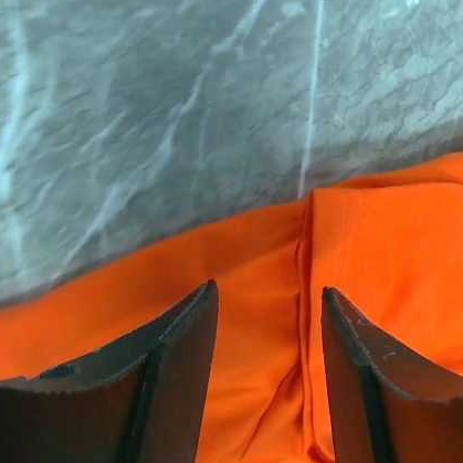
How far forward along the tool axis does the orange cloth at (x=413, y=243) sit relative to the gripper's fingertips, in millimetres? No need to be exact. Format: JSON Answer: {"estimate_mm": 43}
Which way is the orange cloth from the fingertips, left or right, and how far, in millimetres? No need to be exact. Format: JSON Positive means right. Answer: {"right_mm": 63}
